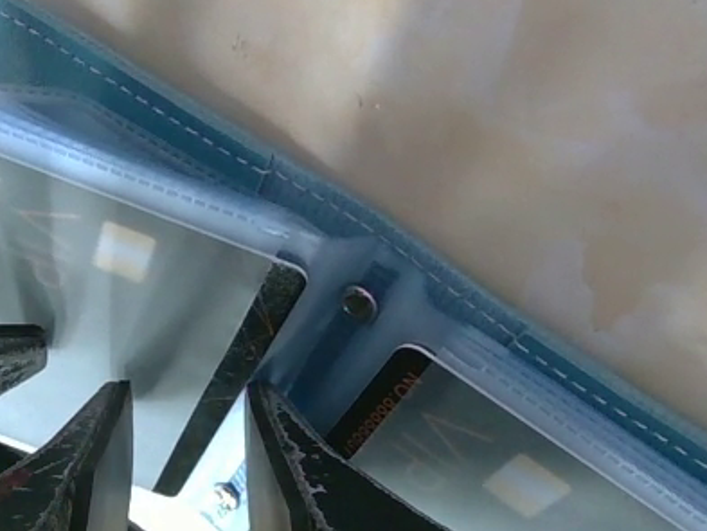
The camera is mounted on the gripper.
the point at <220, 324> depth estimate: 5in.
lens-to-dark credit card at <234, 373> distance: 5in.
nearer to lens (the point at <680, 197> / the point at <164, 337>): The point at <680, 197>.
